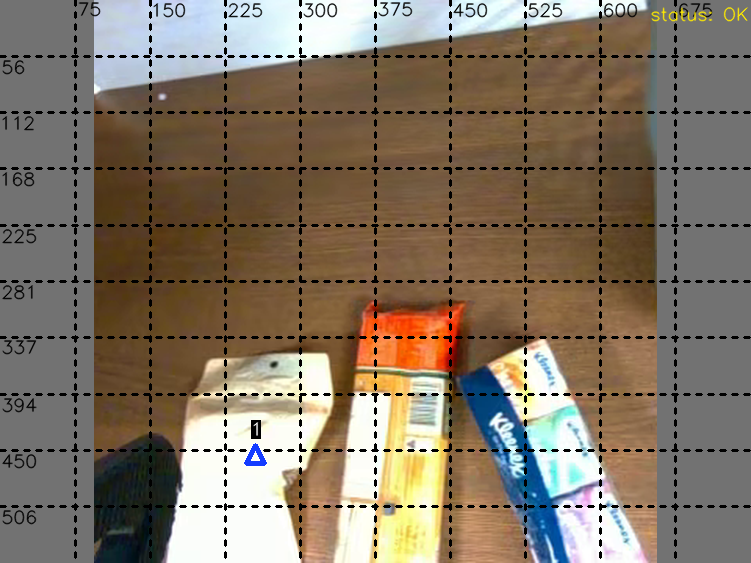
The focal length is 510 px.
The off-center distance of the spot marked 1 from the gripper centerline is 6.2 inches to the left.
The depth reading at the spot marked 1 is 16.1 inches.
